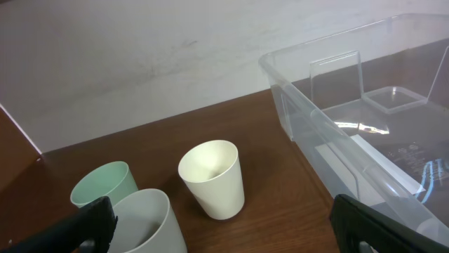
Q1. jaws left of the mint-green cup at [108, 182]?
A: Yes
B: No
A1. B

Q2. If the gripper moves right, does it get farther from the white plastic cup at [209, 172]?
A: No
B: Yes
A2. B

